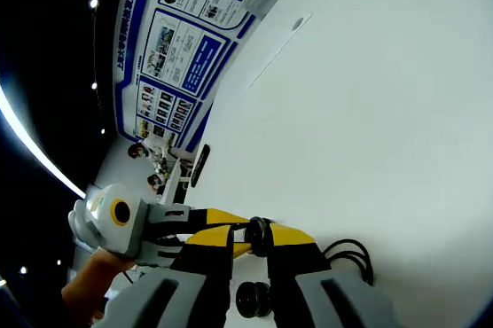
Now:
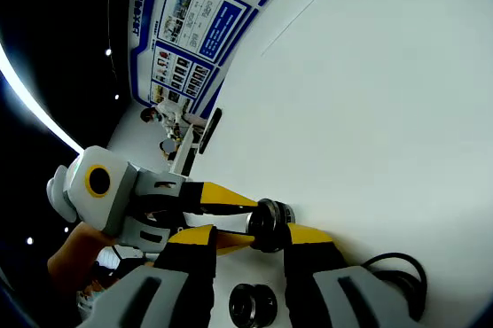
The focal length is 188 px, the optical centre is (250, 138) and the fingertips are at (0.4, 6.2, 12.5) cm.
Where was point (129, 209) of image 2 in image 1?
[144, 235]
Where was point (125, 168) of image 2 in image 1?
[139, 201]
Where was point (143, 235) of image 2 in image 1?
[160, 254]
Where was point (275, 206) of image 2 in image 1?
[263, 221]
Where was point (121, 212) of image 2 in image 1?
[138, 237]
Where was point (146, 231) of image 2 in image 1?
[163, 251]
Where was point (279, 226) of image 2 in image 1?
[266, 236]
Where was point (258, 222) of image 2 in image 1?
[251, 233]
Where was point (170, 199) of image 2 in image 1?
[181, 224]
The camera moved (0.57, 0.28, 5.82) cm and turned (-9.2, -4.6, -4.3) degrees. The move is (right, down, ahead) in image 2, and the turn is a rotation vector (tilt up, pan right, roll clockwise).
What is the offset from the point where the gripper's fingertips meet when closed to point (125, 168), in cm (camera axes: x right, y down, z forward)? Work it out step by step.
Same point in image 1: (139, 201)
Lens distortion: too large to triangulate
Depth by eye ≈ 13.7 cm
Right of the camera ≈ -10.9 cm
Down from the camera ≈ 2.7 cm
From the fingertips = (right, down, depth) − fingertips = (-10.9, 2.7, 13.7) − (0.4, 6.2, 12.5) = (-11.3, -3.5, 1.2) cm
Between the fingers? no
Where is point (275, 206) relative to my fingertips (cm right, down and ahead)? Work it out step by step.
Same point in image 1: (263, 221)
Lens distortion: too large to triangulate
Depth by eye ≈ 13.1 cm
Right of the camera ≈ 1.8 cm
Down from the camera ≈ 5.0 cm
From the fingertips = (right, down, depth) − fingertips = (1.8, 5.0, 13.1) − (0.4, 6.2, 12.5) = (1.4, -1.2, 0.6) cm
Between the fingers? maybe
